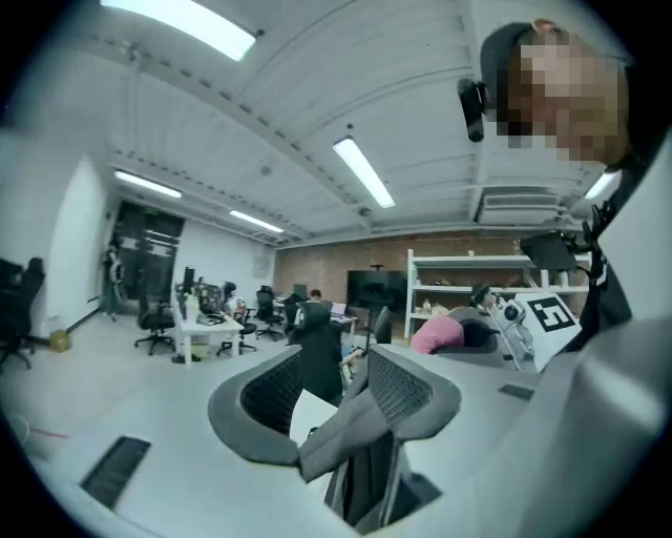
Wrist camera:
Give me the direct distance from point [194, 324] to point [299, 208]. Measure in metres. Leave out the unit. 2.90
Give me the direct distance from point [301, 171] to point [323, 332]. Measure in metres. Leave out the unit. 1.97
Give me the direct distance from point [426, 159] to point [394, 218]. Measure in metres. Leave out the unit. 1.66
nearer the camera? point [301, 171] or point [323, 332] point [323, 332]
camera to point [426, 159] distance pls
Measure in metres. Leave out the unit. 1.64
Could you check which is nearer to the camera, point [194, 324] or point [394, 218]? point [194, 324]
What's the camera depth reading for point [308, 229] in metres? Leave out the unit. 4.52
